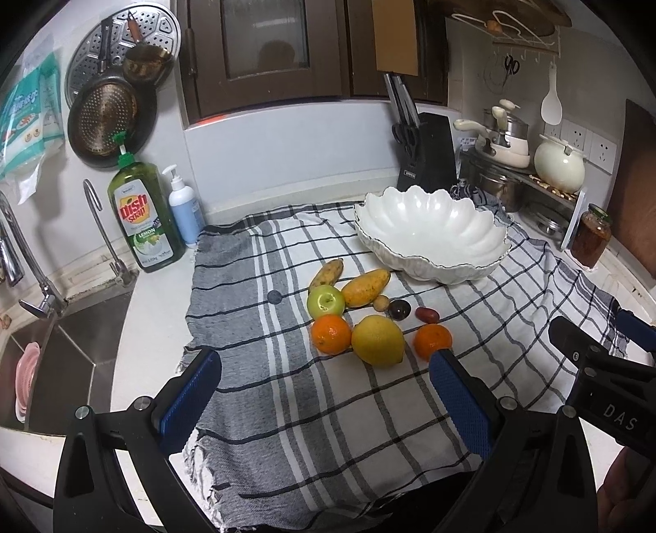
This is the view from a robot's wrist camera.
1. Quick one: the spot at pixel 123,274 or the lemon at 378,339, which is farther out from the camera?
The spot at pixel 123,274 is deeper.
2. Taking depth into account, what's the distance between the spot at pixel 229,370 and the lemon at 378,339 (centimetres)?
Straight line: 18.2 cm.
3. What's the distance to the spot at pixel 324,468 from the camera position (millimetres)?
It's roughly 193 mm from the lens.
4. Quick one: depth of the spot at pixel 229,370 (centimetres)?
28.1 cm or so.
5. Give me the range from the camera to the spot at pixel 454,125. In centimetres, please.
The camera is 44.3 cm from the spot at pixel 454,125.
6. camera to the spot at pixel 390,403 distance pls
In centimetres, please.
Roughly 24.1 cm.
